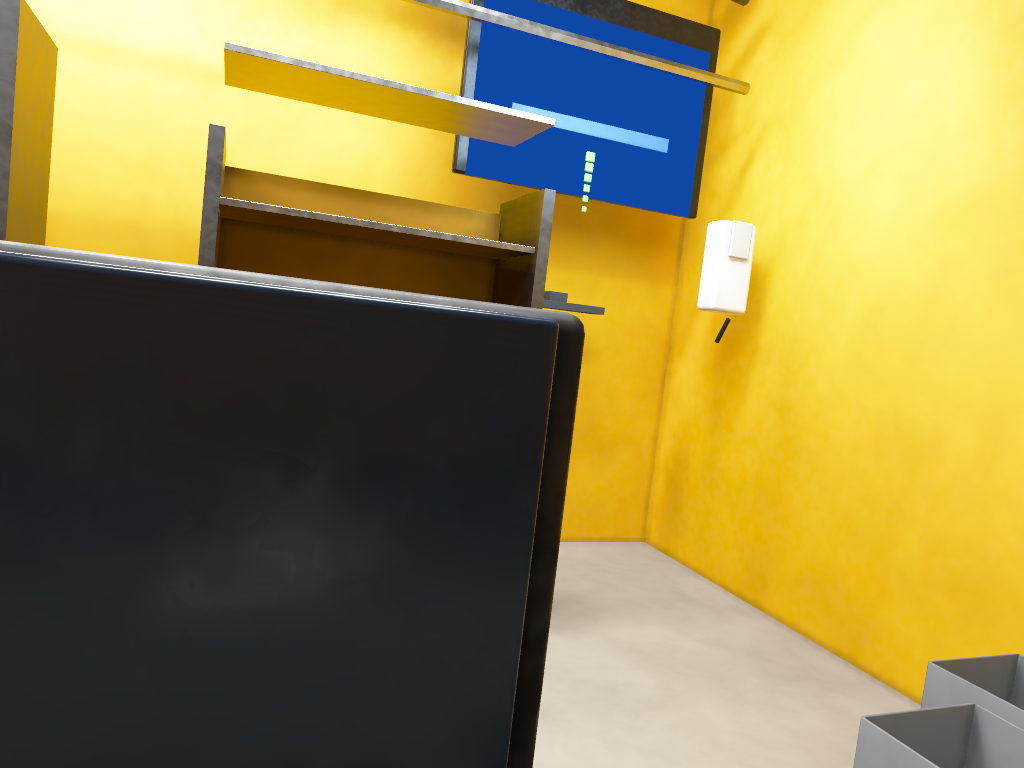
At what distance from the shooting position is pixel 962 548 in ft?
8.815

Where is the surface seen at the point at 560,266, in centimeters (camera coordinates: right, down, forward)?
(28.1, -68.1, 423.8)

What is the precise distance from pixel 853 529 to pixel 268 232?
274.7cm

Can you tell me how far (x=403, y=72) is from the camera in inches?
149.58

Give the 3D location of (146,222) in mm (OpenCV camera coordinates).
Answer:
(-1726, -763, 3452)

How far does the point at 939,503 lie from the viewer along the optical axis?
109.67 inches

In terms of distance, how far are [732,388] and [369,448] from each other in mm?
3806

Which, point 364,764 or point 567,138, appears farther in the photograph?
point 567,138

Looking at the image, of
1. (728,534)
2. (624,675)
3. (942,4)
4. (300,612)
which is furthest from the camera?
(728,534)

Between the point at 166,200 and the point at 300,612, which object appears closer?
the point at 300,612

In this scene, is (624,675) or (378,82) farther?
(624,675)

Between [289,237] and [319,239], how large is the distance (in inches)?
4.64

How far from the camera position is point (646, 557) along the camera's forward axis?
4.320 metres

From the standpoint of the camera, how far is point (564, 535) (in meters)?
4.443

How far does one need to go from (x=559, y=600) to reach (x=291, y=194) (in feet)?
7.110

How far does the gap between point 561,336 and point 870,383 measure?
309.3 cm

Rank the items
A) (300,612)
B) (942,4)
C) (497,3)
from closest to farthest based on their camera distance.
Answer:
(300,612)
(942,4)
(497,3)

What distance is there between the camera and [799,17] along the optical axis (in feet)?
12.170

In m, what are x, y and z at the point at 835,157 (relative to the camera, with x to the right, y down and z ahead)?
(1.510, -1.057, 3.411)

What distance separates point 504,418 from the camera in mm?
405

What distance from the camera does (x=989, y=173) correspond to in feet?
8.871

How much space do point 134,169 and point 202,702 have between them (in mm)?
3634

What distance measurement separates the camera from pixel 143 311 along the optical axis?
0.335 metres
